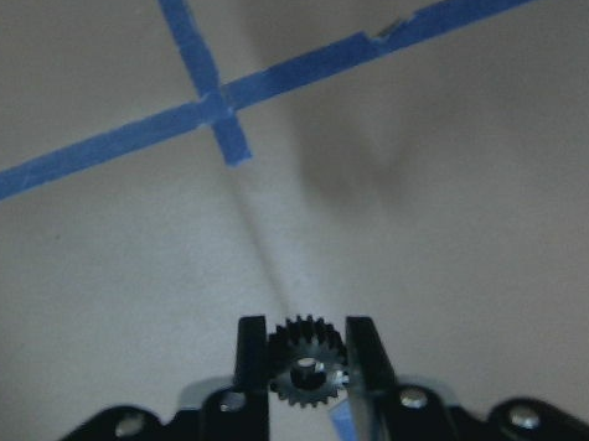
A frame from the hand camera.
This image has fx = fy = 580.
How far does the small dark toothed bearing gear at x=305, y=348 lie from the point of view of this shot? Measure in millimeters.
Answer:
144
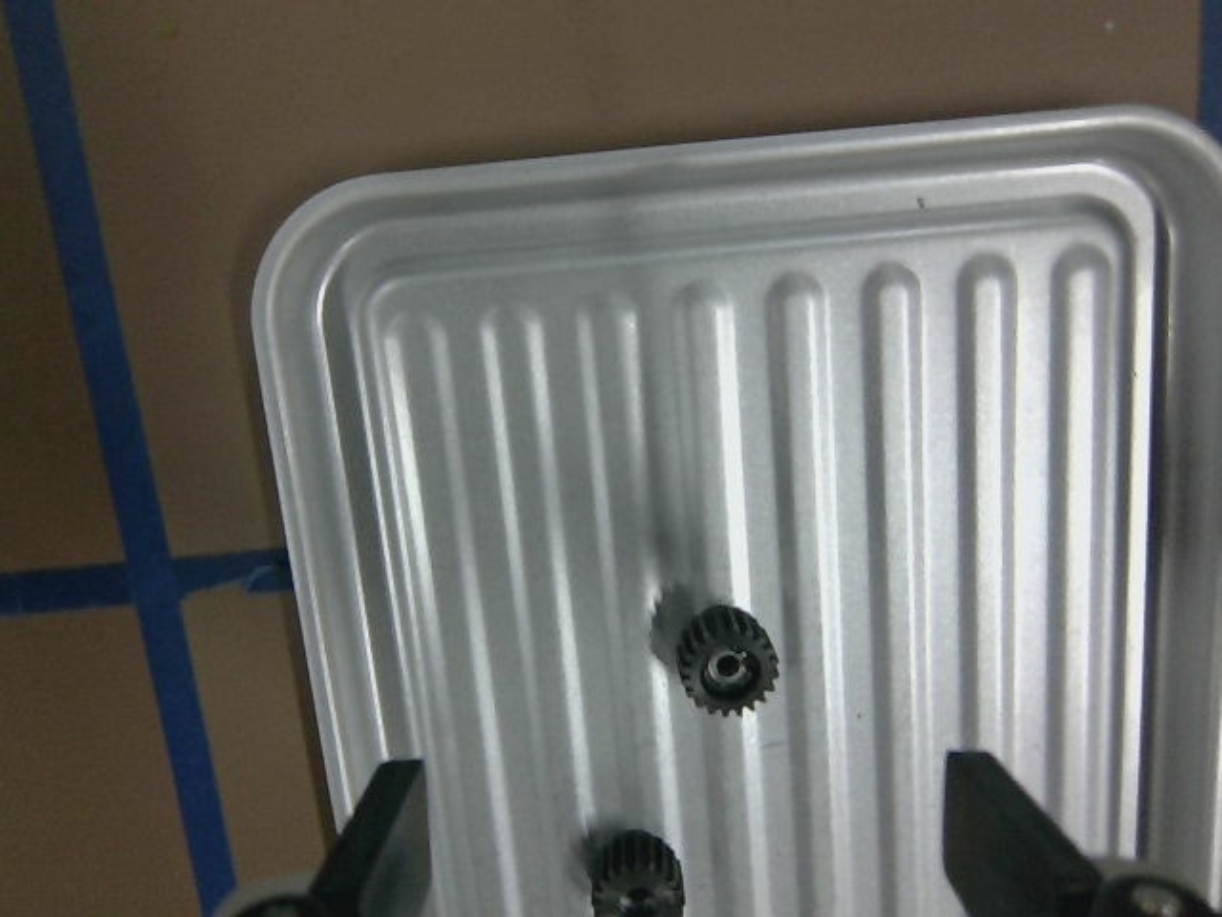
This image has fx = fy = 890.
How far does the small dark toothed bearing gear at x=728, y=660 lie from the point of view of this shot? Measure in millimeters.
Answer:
198
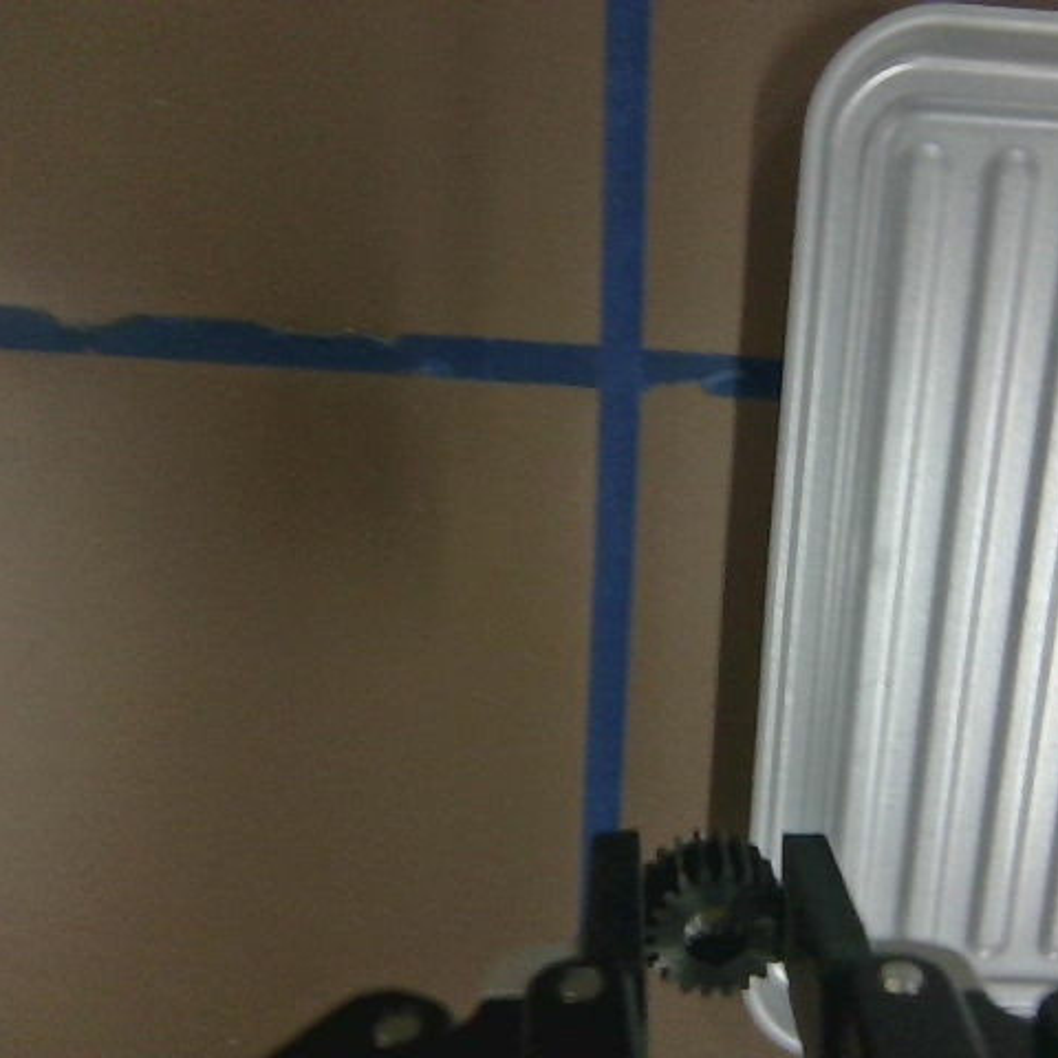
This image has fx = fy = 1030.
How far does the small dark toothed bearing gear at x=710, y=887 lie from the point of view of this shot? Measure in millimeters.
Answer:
142
